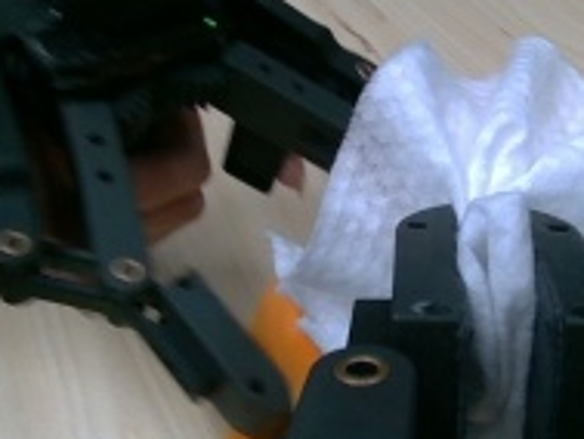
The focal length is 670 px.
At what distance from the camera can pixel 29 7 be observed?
176 millimetres

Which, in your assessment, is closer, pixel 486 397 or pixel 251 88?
pixel 486 397

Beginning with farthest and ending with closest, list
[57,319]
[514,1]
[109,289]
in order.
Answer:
1. [514,1]
2. [57,319]
3. [109,289]

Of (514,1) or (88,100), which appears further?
(514,1)

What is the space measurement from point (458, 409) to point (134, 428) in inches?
7.86

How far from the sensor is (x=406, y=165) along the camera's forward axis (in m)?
0.102

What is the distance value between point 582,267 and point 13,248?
11.6cm

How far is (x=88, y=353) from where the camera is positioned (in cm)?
27.7

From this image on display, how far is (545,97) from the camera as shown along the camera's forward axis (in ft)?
0.343

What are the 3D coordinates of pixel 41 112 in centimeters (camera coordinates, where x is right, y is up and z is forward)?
(-6.0, 2.6, 17.8)

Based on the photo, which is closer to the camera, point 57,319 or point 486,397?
point 486,397

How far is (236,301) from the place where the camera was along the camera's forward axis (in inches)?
11.19

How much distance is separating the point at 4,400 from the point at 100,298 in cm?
14.2

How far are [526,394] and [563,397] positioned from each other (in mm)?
13

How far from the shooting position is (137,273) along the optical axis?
0.496 ft

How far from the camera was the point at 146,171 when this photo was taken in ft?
0.693

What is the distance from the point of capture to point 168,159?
21.6 cm

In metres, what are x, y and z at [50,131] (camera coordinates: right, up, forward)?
(-0.058, 0.022, 0.179)

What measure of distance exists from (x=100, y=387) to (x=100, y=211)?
0.131 metres

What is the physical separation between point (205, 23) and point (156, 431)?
0.470 ft

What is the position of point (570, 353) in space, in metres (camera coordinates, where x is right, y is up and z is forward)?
(0.030, -0.014, 0.068)

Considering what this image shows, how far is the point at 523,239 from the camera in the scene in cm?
8.5

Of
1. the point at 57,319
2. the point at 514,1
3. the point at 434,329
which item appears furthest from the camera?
the point at 514,1
